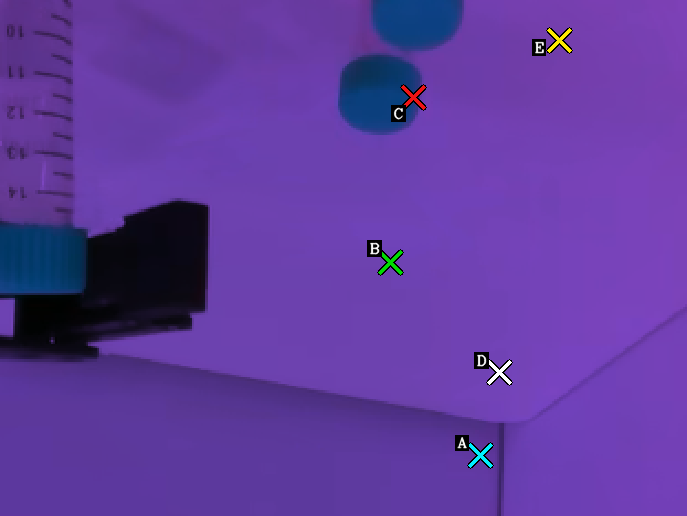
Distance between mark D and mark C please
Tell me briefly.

That's roughly 44.9 cm.

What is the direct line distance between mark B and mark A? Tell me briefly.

Around 25.2 cm, point to point.

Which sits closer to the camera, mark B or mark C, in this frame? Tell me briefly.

The closer one is mark C.

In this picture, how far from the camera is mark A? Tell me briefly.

Roughly 78.3 cm from the viewpoint.

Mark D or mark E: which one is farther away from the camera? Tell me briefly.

Farther: mark D

